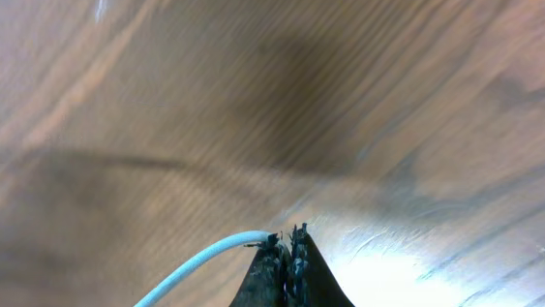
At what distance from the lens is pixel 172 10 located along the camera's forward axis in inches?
8.30

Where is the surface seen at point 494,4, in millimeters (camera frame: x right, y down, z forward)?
(113, -76, 155)

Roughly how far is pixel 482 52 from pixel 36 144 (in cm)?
30.7

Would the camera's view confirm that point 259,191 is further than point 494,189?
Yes

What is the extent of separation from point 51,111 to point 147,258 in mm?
135

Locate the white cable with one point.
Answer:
[193, 266]

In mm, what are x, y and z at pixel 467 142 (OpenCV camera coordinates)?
(99, -5, 158)

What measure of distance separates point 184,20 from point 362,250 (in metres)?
0.18

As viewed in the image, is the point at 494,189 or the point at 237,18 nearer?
the point at 494,189

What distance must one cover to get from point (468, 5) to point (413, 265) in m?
0.14

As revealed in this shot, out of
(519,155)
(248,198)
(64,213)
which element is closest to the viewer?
(519,155)

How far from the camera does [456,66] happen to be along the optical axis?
0.524ft

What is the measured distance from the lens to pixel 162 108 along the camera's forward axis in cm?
21.2

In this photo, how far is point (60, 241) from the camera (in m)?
0.23

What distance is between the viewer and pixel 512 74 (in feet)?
0.50

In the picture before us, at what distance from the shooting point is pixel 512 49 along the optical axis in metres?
0.15

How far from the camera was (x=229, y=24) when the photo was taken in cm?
19.8

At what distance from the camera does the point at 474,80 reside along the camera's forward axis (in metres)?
0.16
